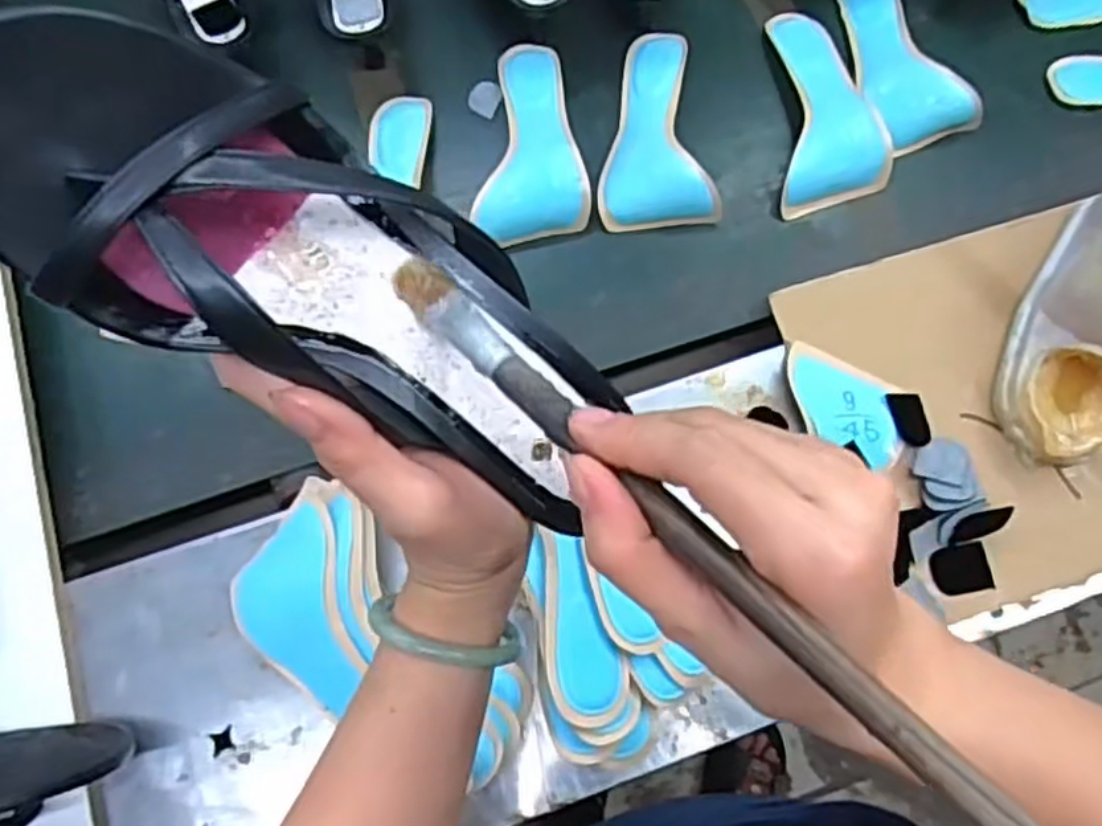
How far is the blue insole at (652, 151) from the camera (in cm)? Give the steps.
Edge pixels: (642, 35), (661, 227)
Actual span: about 15.1 cm
Span in the image = sqrt((661 - 642)^2 + (227 - 35)^2) = 193 px
Focal length: about 890 px
Distance from the camera = focal length * actual span / span in the image = 890 * 15.1 / 193 = 69.6 cm
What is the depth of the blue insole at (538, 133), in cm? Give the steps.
Edge pixels: (549, 47), (512, 247)
Actual span: about 15.8 cm
Span in the image = sqrt((549 - 512)^2 + (247 - 47)^2) = 203 px
Distance from the camera = focal length * actual span / span in the image = 890 * 15.8 / 203 = 69.3 cm
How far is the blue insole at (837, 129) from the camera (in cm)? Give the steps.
Edge pixels: (796, 12), (812, 213)
Actual span: about 16.2 cm
Span in the image = sqrt((812 - 796)^2 + (213 - 12)^2) = 202 px
Distance from the camera = focal length * actual span / span in the image = 890 * 16.2 / 202 = 71.4 cm
